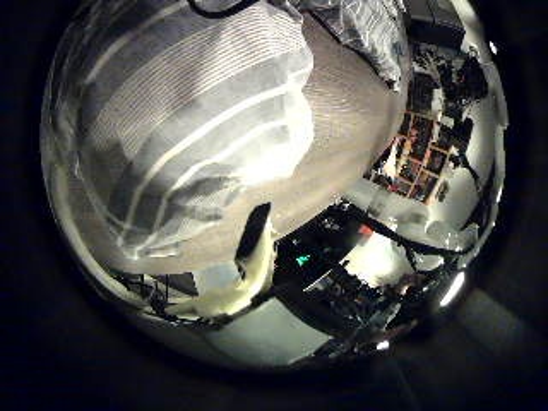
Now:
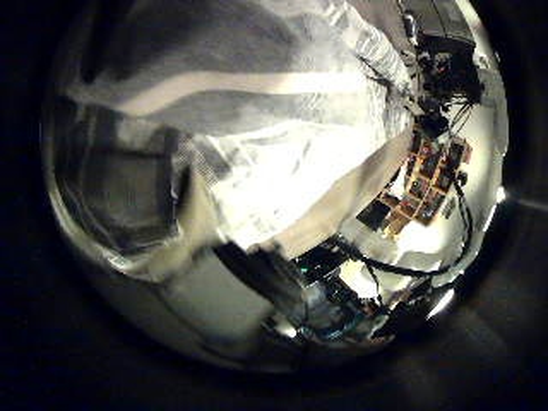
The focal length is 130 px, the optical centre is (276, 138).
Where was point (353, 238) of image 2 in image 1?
[368, 204]
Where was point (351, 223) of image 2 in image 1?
[360, 183]
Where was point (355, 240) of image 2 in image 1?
[371, 206]
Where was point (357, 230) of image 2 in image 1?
[371, 191]
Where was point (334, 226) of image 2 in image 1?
[354, 168]
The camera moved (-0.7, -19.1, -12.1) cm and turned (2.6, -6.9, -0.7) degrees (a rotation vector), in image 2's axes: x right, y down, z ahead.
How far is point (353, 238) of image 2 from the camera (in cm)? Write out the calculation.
Match in image 1: (368, 204)
Lens distortion: too large to triangulate
Estimated depth ≈ 37.8 cm
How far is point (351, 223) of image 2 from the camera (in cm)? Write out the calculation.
Match in image 1: (360, 183)
Lens distortion: too large to triangulate
Estimated depth ≈ 42.4 cm
